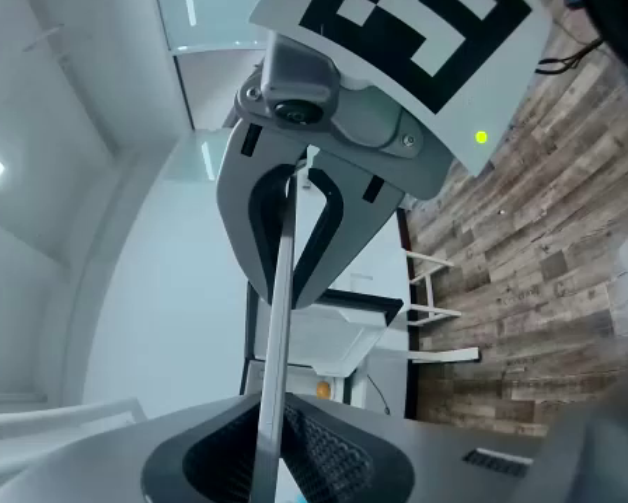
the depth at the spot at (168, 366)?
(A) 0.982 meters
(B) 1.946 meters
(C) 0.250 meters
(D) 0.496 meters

(A) 0.982 meters

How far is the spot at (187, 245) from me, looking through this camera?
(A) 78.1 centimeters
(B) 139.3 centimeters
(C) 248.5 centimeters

(B) 139.3 centimeters

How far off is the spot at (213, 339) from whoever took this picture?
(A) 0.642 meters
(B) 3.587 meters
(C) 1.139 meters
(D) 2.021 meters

(C) 1.139 meters

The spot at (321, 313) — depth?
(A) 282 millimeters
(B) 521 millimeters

(B) 521 millimeters

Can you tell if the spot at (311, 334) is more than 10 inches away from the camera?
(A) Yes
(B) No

(A) Yes

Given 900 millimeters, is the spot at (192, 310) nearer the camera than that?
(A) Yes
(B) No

(B) No

